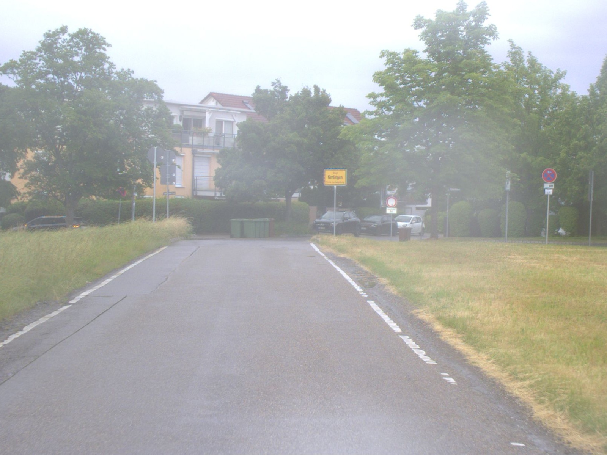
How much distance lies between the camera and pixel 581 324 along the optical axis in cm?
1599

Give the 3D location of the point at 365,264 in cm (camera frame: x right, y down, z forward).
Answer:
(145, 86, 3066)

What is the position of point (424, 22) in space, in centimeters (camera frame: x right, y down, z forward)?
(496, -837, 5331)

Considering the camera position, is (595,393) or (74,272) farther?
(74,272)

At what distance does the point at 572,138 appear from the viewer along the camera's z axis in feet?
232

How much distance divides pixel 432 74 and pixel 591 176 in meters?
13.8

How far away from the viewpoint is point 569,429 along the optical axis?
9.25 meters

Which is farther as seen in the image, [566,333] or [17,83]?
[17,83]

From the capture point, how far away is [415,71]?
52960 mm

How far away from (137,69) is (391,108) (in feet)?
46.5

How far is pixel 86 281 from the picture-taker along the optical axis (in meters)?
23.9

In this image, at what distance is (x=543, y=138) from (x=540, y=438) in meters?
62.5

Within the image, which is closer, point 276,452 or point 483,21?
point 276,452

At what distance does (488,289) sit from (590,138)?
4872cm

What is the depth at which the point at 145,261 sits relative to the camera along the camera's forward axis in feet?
104

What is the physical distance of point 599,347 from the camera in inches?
535

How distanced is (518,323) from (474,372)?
4326 mm

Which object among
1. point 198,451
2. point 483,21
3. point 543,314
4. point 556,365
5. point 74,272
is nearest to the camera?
point 198,451

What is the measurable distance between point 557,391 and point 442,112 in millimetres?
41994

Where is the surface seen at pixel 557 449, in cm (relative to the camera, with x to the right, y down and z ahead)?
(167, 145, 859)

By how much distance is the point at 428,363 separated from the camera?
1290 cm

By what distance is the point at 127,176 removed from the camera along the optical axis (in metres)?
59.9

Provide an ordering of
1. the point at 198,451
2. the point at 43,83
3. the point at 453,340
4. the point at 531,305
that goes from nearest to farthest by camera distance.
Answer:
the point at 198,451 < the point at 453,340 < the point at 531,305 < the point at 43,83
